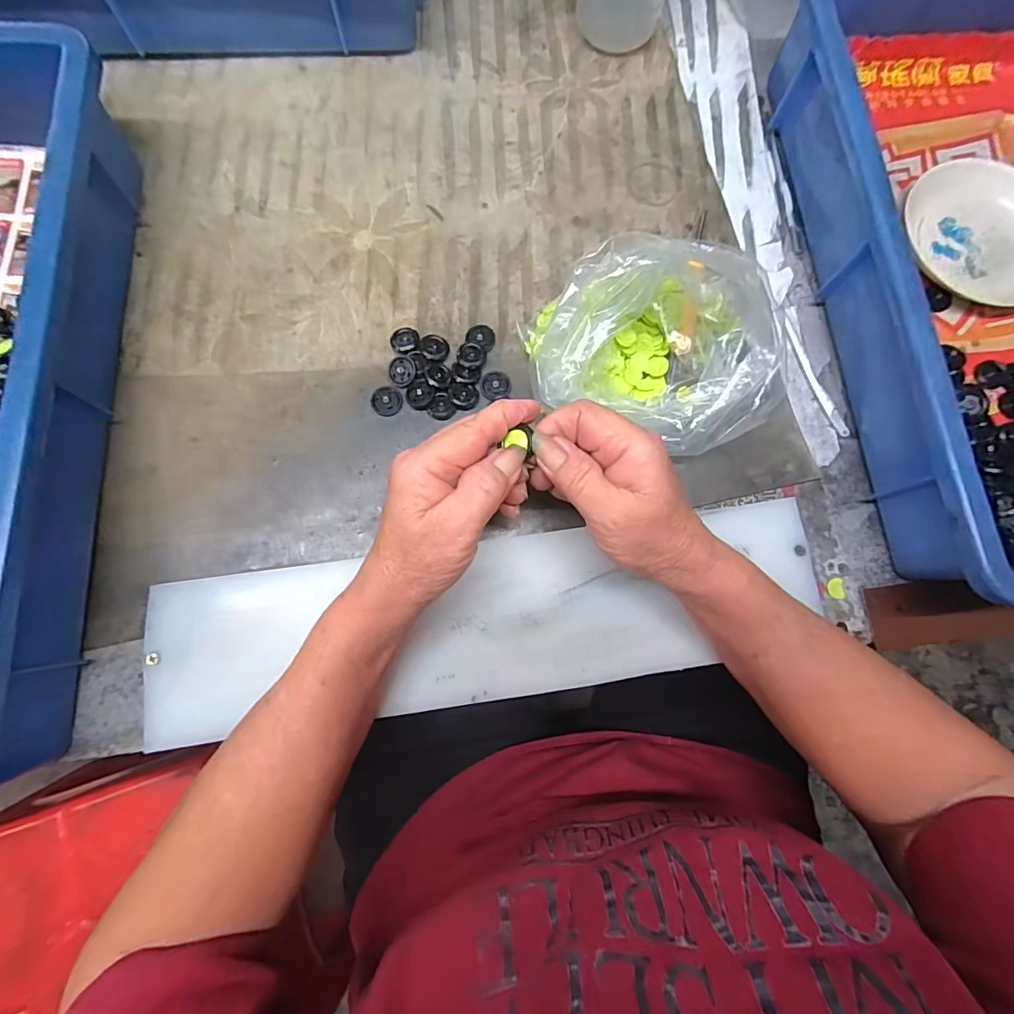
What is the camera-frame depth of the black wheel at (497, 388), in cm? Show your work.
Opposite edges: (479, 386), (511, 386)
Actual size across the view ≈ 2.2 cm
Apparent size = 511 - 479 = 32 px
Focal length ≈ 490 px
Distance from the camera = focal length × actual size / apparent size = 490 × 2.2 / 32 = 33.7 cm
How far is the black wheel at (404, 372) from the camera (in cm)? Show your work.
Opposite edges: (402, 355), (402, 389)
Actual size across the view ≈ 2.3 cm
Apparent size = 389 - 355 = 34 px
Distance from the camera = focal length × actual size / apparent size = 490 × 2.3 / 34 = 33.1 cm
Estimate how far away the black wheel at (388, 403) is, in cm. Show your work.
Opposite edges: (370, 401), (403, 401)
Actual size across the view ≈ 2.2 cm
Apparent size = 403 - 370 = 33 px
Distance from the camera = focal length × actual size / apparent size = 490 × 2.2 / 33 = 32.7 cm
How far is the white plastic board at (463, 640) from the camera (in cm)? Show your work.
Opposite edges: (142, 671), (815, 575)
Actual size across the view ≈ 41.1 cm
Apparent size = √((815 - 142)² + (671 - 575)²) = 680 px
Distance from the camera = focal length × actual size / apparent size = 490 × 41.1 / 680 = 29.6 cm
